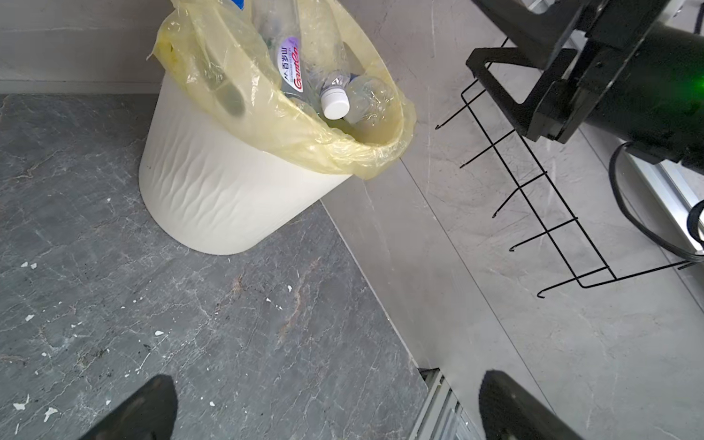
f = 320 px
Please estimate how far the surface at (x=695, y=323) lies from the surface at (x=536, y=165). (Unit: inches) Format: JSON
=> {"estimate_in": 11.2}
Please estimate how far the surface at (x=648, y=324) lies from the surface at (x=578, y=237). (Unit: inches) Format: JSON
=> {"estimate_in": 5.9}
Please estimate how far the surface at (x=282, y=298) lies from the surface at (x=198, y=57). (Unit: inches) Format: JSON
=> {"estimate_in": 14.7}
What's the depth of the surface at (x=273, y=353) in this frame? (Unit: inches) Format: JSON
=> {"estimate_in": 18.3}
Quick one: the surface at (x=536, y=165) or the surface at (x=198, y=57), which is farther out from the camera? Format: JSON
=> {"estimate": "surface at (x=536, y=165)"}
